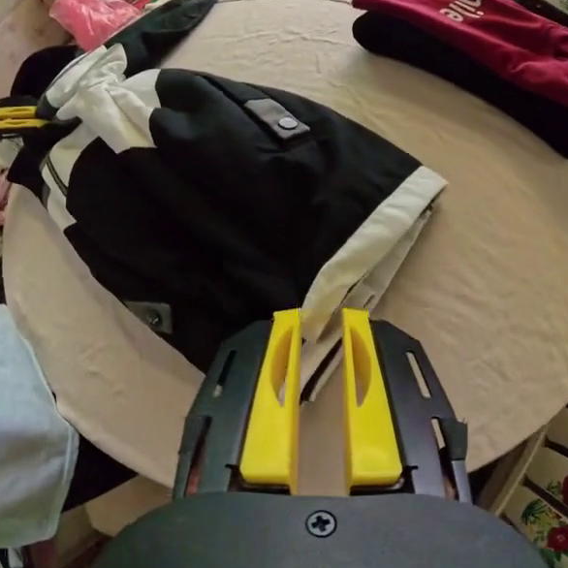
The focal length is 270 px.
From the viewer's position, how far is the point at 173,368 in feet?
0.836

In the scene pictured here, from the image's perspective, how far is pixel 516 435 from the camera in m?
0.165

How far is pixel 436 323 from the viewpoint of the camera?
20.7 cm

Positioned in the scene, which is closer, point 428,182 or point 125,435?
point 428,182

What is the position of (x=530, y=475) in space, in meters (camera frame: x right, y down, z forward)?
(0.679, 0.518, 0.419)

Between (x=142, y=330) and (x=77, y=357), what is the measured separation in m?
0.125

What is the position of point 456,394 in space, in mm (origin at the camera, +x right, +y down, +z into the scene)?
(148, 93, 190)

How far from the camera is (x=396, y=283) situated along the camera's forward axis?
222 mm

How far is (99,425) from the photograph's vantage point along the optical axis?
0.266 m

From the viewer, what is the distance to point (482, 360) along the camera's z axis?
191 mm

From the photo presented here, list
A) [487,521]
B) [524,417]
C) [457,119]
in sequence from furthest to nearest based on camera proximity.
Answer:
1. [457,119]
2. [524,417]
3. [487,521]

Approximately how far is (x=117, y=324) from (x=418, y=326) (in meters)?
0.315

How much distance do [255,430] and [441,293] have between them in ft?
0.685

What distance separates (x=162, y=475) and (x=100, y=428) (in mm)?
102

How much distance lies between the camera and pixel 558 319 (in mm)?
177

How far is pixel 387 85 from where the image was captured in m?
0.272

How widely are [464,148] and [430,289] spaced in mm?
169

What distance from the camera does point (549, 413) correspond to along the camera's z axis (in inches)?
6.31

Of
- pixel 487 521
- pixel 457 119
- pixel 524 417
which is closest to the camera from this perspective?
pixel 487 521

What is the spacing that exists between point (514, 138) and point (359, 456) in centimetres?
37.5

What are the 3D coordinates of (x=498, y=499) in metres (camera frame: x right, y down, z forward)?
(0.621, 0.623, 0.461)

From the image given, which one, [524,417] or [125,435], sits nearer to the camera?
[524,417]

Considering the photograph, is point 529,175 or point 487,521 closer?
point 487,521
